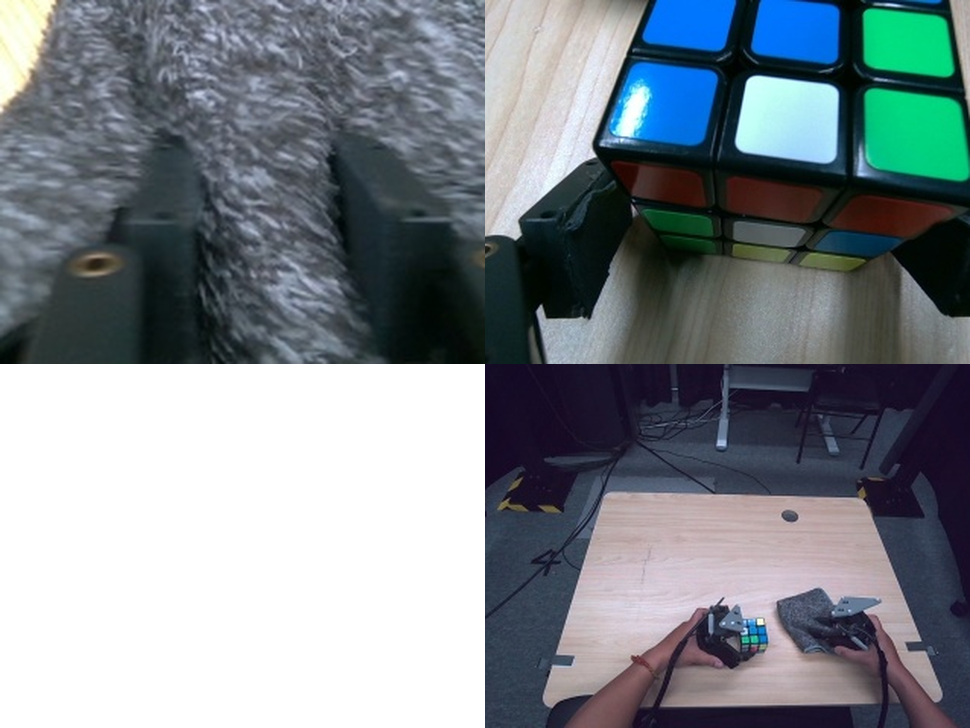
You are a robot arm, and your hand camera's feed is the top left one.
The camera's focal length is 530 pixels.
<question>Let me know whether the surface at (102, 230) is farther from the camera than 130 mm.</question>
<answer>no</answer>
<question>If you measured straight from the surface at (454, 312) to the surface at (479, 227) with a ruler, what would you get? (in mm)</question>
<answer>~28 mm</answer>
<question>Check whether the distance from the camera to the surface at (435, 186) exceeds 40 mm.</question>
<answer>yes</answer>
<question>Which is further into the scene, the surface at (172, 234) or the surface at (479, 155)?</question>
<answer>the surface at (479, 155)</answer>
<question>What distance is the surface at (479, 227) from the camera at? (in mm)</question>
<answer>~90 mm</answer>
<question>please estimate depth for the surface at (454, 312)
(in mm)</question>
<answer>~67 mm</answer>
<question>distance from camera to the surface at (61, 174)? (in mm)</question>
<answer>~91 mm</answer>
